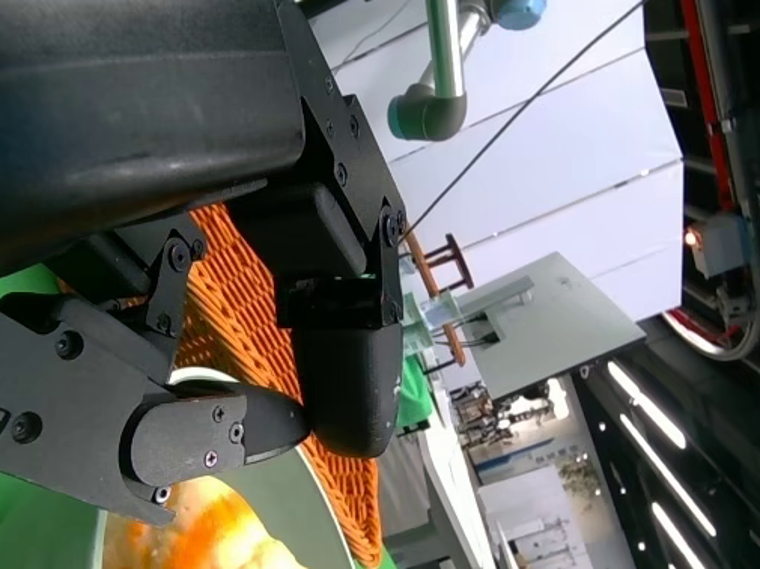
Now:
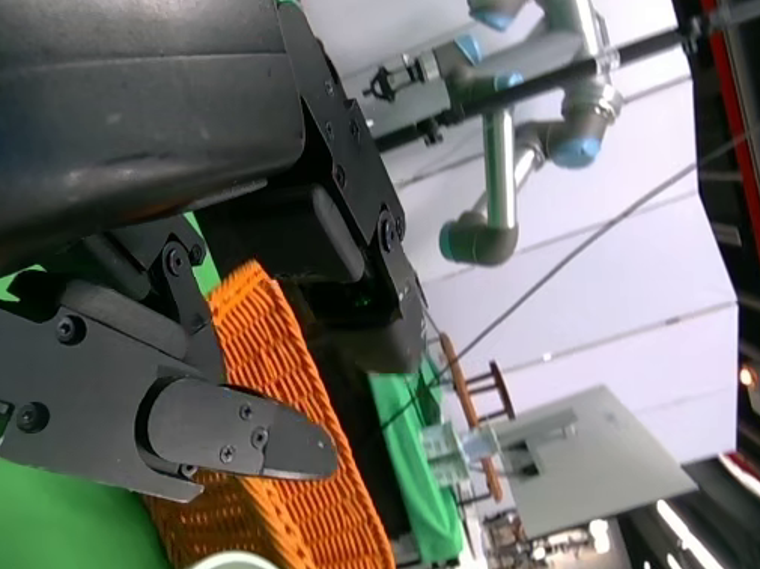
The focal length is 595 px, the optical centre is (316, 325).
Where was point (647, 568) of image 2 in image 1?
[602, 427]
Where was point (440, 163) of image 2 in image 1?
[382, 32]
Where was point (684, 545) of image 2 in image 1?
[634, 402]
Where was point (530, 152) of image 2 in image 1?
[475, 16]
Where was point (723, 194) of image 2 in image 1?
[670, 54]
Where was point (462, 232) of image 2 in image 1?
[411, 107]
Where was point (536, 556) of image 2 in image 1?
[501, 426]
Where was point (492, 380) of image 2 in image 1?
[450, 251]
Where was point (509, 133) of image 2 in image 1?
out of view
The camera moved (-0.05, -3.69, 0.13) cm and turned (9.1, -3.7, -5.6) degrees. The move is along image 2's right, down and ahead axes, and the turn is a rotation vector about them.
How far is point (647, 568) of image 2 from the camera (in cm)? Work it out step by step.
Same point in image 1: (602, 427)
Lens distortion: small
Corrected for the turn = (602, 427) rotated by (-9.1, 3.7, 5.6) degrees = (648, 566)
Shift in y = 566 - 568 = -2 px, too small to triangulate
Depth by eye ≈ 433.4 cm
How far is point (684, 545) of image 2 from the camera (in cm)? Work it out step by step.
Same point in image 1: (634, 402)
Lens distortion: small
Corrected for the turn = (634, 402) rotated by (-9.1, 3.7, 5.6) degrees = (684, 542)
Shift in y = 542 - 545 = -3 px, too small to triangulate
Depth by eye ≈ 434.2 cm
